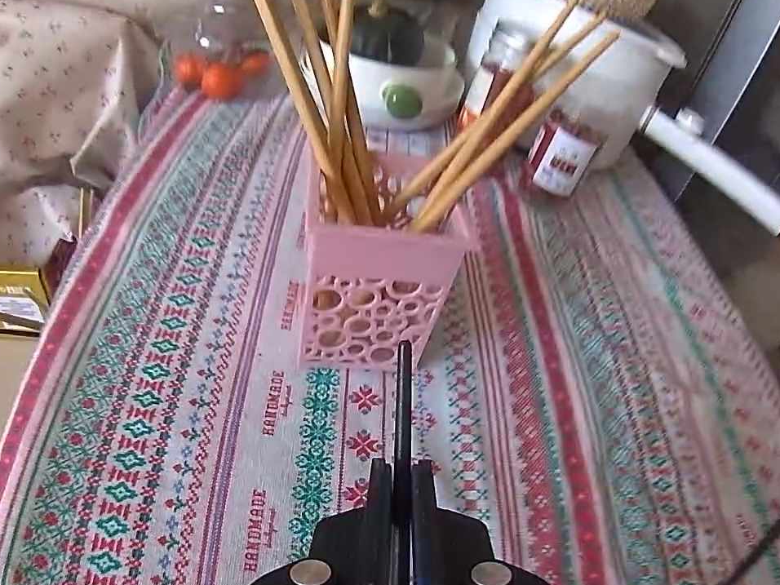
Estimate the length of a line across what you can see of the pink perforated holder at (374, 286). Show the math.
True span: about 7.3 cm
Edges: (308, 258), (462, 260)
Apparent span = sqrt((462 - 308)^2 + (260 - 258)^2) = 154 px
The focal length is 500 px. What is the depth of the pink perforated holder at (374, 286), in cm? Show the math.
Depth = focal length * true span / apparent span = 500 * 7.3 / 154 = 23.7 cm
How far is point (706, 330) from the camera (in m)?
0.42
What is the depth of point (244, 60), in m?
0.47
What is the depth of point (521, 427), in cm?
30.0
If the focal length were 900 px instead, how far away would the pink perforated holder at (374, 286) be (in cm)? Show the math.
Depth = focal length * true span / apparent span = 900 * 7.3 / 154 = 42.7 cm
